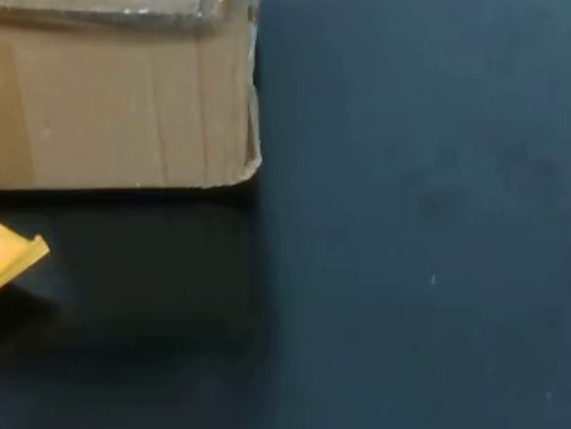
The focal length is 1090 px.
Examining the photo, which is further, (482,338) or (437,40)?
(437,40)

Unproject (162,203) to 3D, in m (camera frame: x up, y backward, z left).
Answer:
(0.005, -0.502, 0.057)

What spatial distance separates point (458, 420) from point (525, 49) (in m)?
0.254

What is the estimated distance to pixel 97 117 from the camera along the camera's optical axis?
481 mm

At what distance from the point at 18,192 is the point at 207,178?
0.090 m

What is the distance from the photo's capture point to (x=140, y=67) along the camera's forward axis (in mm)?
462

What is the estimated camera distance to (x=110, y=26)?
0.446 meters

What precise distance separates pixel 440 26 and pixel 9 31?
0.841 feet

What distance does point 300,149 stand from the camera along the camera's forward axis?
0.530 metres

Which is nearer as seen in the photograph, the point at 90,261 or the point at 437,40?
the point at 90,261

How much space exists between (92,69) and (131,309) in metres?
0.104

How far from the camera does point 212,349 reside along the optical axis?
0.433 m

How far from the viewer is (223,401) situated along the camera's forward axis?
412 millimetres

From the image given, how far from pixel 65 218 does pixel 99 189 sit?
2.5 cm

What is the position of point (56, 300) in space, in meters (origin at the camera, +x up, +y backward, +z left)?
(-0.036, -0.453, 0.096)

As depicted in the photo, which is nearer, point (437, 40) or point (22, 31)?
point (22, 31)

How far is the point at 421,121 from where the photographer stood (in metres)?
0.544

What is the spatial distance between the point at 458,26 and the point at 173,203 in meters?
0.205

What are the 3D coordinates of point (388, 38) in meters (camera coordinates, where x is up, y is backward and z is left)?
(0.095, -0.601, -0.055)

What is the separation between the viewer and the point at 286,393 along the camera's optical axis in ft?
1.363

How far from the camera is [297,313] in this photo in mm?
447
